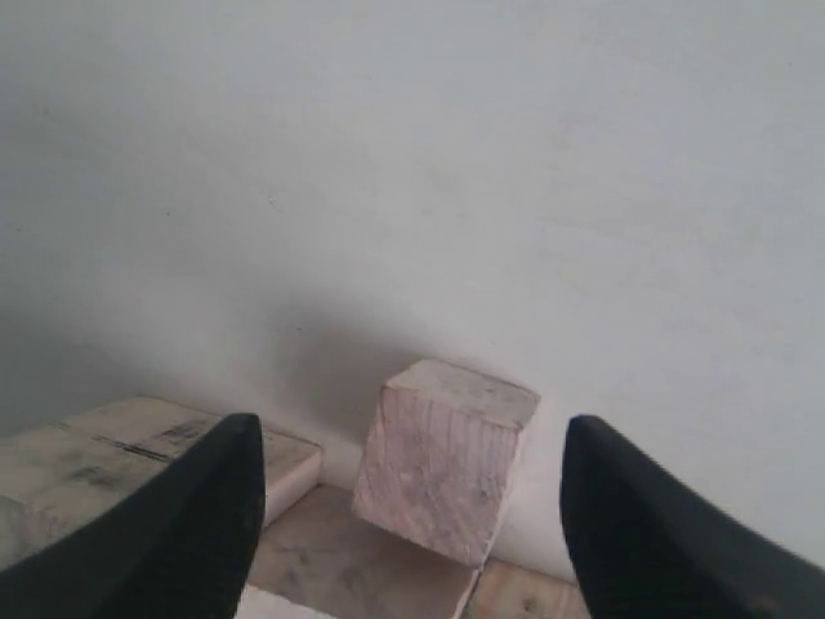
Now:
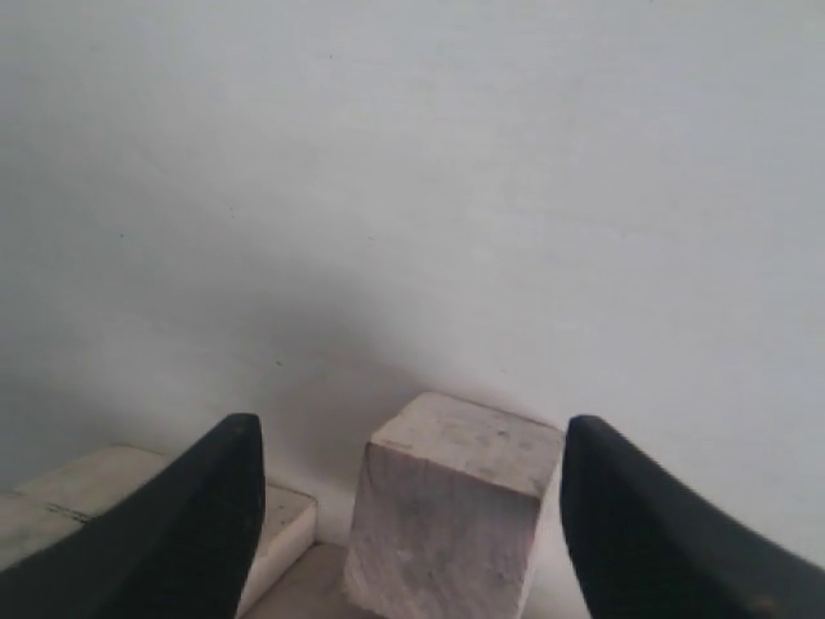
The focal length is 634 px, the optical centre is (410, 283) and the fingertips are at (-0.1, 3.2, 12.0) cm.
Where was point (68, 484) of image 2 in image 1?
[107, 422]
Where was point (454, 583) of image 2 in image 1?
[445, 500]
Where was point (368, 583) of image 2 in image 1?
[373, 501]
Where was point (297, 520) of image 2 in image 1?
[306, 460]
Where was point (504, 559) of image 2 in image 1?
[488, 480]
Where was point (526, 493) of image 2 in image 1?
[509, 428]
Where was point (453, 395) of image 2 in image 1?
[448, 361]
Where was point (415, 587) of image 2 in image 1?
[413, 503]
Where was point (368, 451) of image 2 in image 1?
[382, 393]
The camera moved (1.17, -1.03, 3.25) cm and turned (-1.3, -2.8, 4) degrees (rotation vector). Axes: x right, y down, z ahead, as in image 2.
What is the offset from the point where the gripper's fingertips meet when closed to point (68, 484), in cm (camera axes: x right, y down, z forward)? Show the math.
Match in image 1: (107, 422)
Lens distortion: small
With the camera's turn undone = (107, 422) rotated by (1.3, 2.8, -4) degrees = (155, 423)
Disparity in x = 155 - 68 = 87 px
Pixels from centre = 155 - 410 = -255 px
Depth = (focal length * move right - pixels from centre * move ahead) / disparity = (634 * 1.17 - (-255) * 3.25) / 87 = (741.78 - (-828.75)) / 87 = 1570.53 / 87 = 18.1 cm
Right of the camera ≈ -9.7 cm
Down from the camera ≈ 5.6 cm
Offset = (right, down, depth) - fingertips = (-9.7, 5.6, 18.1) - (-0.1, 3.2, 12.0) = (-9.6, 2.4, 6.1) cm
Is that point where the fingertips would close? no
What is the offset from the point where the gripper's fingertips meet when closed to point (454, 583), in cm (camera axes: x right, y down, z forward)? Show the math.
Match in image 1: (445, 500)
Lens distortion: small
With the camera's turn undone = (445, 500) rotated by (1.3, 2.8, -4) degrees = (490, 481)
Disparity in y = 481 - 583 = -102 px
Pixels from centre = 481 - 283 = 198 px
Depth = (focal length * move down - pixels from centre * move ahead) / disparity = (634 * (-1.03) - 198 * 3.25) / (-102) = (-653.02 - 643.5) / (-102) = -1296.52 / (-102) = 12.7 cm
Right of the camera = (x - centre x) * depth / focal length = (454 - 410) * 12.7 / 634 = 0.9 cm
Down from the camera = (y - centre y) * depth / focal length = (583 - 283) * 12.7 / 634 = 6.0 cm
Offset = (right, down, depth) - fingertips = (0.9, 6.0, 12.7) - (-0.1, 3.2, 12.0) = (1.0, 2.8, 0.7) cm
Is that point where the fingertips would close? no
